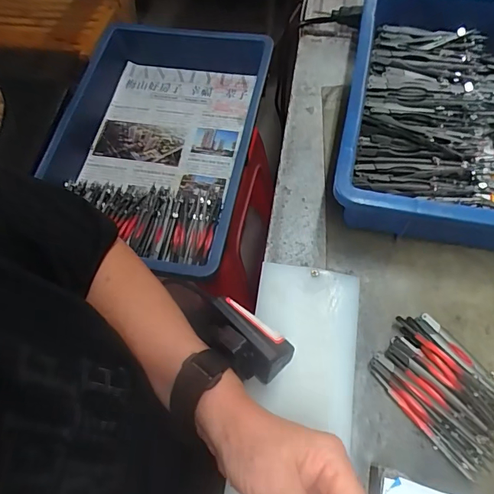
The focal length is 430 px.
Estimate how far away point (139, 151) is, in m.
0.623
